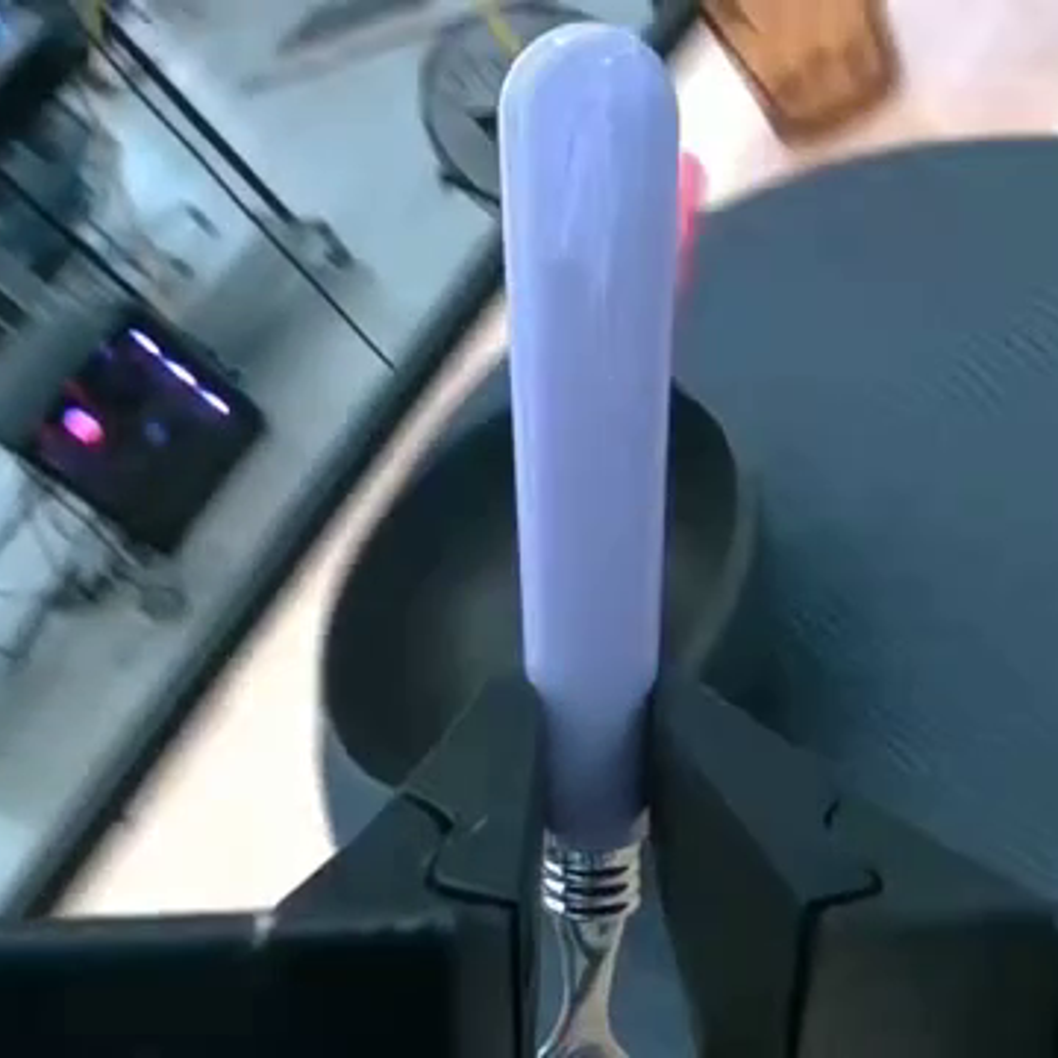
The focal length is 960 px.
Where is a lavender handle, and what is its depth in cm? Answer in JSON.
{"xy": [589, 101], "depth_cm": 7.6}
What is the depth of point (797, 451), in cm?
34.6
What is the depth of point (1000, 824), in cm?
23.9
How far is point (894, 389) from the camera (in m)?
0.34
